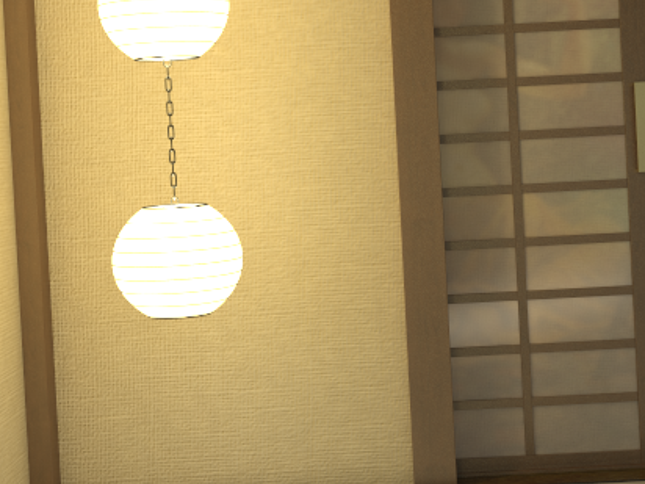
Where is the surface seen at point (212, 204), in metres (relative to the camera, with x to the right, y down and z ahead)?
(-0.36, -0.13, 4.59)

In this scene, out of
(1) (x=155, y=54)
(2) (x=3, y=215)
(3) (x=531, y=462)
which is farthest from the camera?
(3) (x=531, y=462)

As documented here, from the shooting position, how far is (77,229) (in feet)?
15.2

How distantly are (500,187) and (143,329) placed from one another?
1.27 meters

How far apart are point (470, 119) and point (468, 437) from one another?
1076 mm

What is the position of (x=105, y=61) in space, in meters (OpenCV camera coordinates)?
(-0.71, -0.59, 4.57)

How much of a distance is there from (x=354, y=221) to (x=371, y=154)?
0.23 metres

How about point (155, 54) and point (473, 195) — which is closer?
point (155, 54)

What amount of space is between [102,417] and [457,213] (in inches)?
53.3

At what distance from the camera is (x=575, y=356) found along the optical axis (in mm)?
4692

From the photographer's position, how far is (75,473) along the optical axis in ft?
15.4

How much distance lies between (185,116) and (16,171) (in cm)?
56

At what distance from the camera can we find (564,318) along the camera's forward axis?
468cm

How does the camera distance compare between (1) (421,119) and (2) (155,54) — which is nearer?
(2) (155,54)

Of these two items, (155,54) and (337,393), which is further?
(337,393)

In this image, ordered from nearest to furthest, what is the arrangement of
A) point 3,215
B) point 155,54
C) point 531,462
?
point 155,54, point 3,215, point 531,462

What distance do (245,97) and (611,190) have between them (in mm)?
1267

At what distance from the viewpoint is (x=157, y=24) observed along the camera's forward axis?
371 cm

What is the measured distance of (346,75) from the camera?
453 centimetres

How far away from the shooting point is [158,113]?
4571mm

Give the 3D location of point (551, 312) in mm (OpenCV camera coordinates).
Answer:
(776, 238, 4684)

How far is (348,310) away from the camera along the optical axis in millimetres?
4592

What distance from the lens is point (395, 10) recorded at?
445 centimetres
